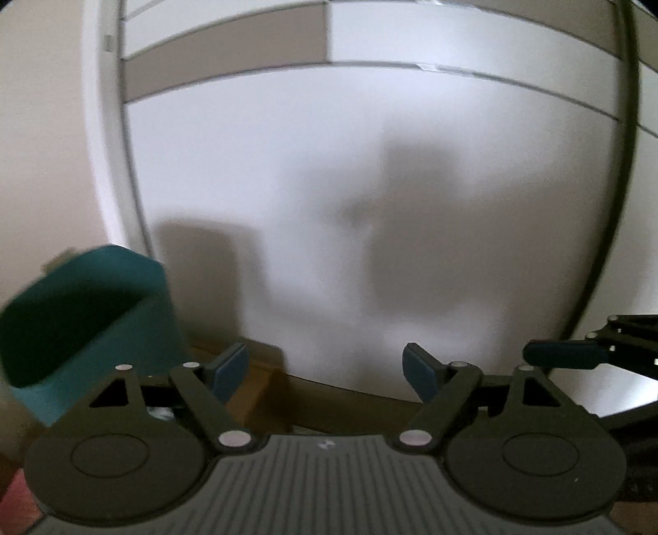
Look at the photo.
- If you stretched a string from the spot at pixel (501, 149) straight to the spot at pixel (308, 278), how long would it be? Answer in inches. Number only.
= 15.4
- How far are the spot at pixel (366, 418) and the spot at pixel (128, 147) from each other? Answer in inches. Number only.
= 34.1
- What depth does the camera see the spot at pixel (308, 278) at? Answer in inches. Number only.
= 21.9
- Figure out whether the spot at pixel (506, 286) or the spot at pixel (366, 418) is nearer the camera.
= spot at pixel (506, 286)
- What depth does the camera see the spot at pixel (162, 54) at? Answer in inches. Number only.
= 15.3
- Which of these is closer to the viewer: the spot at pixel (128, 147) or the spot at pixel (501, 149)?
= spot at pixel (501, 149)
- Please give distance of the spot at pixel (506, 286) from the spot at pixel (458, 236). Answer in inches. Number only.
= 4.7
